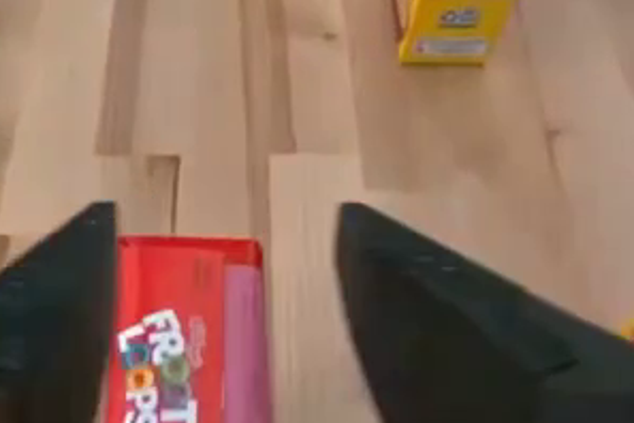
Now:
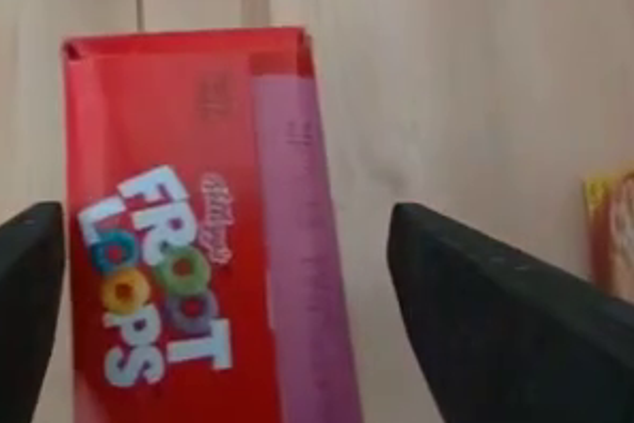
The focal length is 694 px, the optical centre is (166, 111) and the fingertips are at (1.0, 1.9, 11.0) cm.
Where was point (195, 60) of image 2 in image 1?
[194, 253]
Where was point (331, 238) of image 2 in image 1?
[264, 360]
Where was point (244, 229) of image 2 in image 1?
[211, 349]
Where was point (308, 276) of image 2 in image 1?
[250, 386]
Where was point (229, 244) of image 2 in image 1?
[202, 357]
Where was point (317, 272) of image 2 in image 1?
[255, 385]
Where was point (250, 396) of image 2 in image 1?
out of view
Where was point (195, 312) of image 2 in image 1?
[178, 394]
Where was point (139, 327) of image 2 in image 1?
[146, 400]
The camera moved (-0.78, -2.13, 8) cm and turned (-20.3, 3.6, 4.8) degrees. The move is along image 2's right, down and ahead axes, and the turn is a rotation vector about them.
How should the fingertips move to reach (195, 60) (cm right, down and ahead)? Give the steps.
In image 1: (194, 253)
Lens distortion: small
Without the rotation = (194, 253) rotated by (20.3, -3.6, -4.8) degrees = (151, 4)
Parallax in y = 4 − 60 = -56 px
Pixels from centre = 4 − 111 = -107 px
Depth = (focal length × move down − pixels from centre × move ahead) ÷ parallax = (694 × (-2.13) − (-107) × 8) ÷ (-56) = (-1478.22 − (-856)) ÷ (-56) = -622.22 ÷ (-56) = 11.1 cm
Right of the camera = (x − centre x) × depth ÷ focal length = (195 − 166) × 11.1 ÷ 694 = 0.5 cm
Down from the camera = (y − centre y) × depth ÷ focal length = (60 − 111) × 11.1 ÷ 694 = -0.8 cm
From the fingertips = (right, down, depth) − fingertips = (0.5, -0.8, 11.1) − (1.0, 1.9, 11.0) = (-0.5, -2.7, 0.1) cm
Between the fingers? no
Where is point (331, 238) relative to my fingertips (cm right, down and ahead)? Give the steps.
In image 1: (264, 360)
Lens distortion: small
Without the rotation = (264, 360) rotated by (20.3, -3.6, -4.8) degrees = (224, 97)
Parallax in y = 97 − 238 = -141 px
Pixels from centre = 97 − 111 = -14 px
Depth = (focal length × move down − pixels from centre × move ahead) ÷ parallax = (694 × (-2.13) − (-14) × 8) ÷ (-141) = (-1478.22 − (-112)) ÷ (-141) = -1366.22 ÷ (-141) = 9.7 cm
Right of the camera = (x − centre x) × depth ÷ focal length = (331 − 166) × 9.7 ÷ 694 = 2.3 cm
Down from the camera = (y − centre y) × depth ÷ focal length = (238 − 111) × 9.7 ÷ 694 = 1.8 cm
From the fingertips = (right, down, depth) − fingertips = (2.3, 1.8, 9.7) − (1.0, 1.9, 11.0) = (1.3, -0.1, -1.3) cm
Between the fingers? yes
